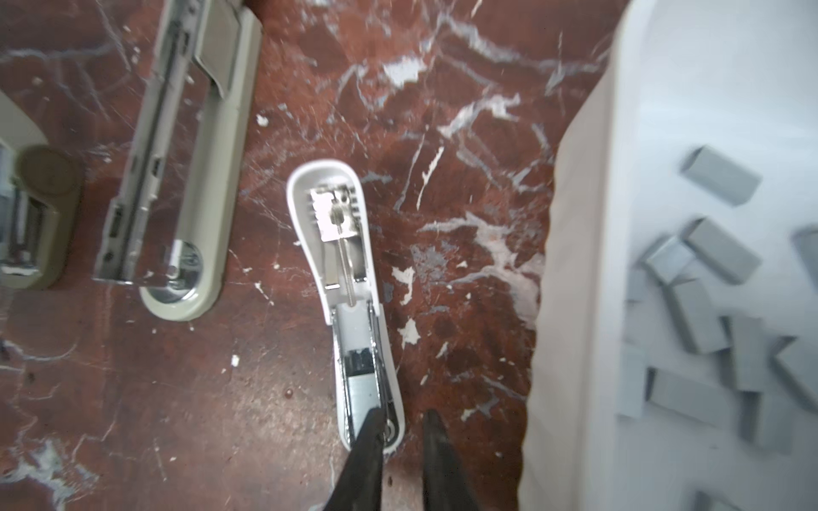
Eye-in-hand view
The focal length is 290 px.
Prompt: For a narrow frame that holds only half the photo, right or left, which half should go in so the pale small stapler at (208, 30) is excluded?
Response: right

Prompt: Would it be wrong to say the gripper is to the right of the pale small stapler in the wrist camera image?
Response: no

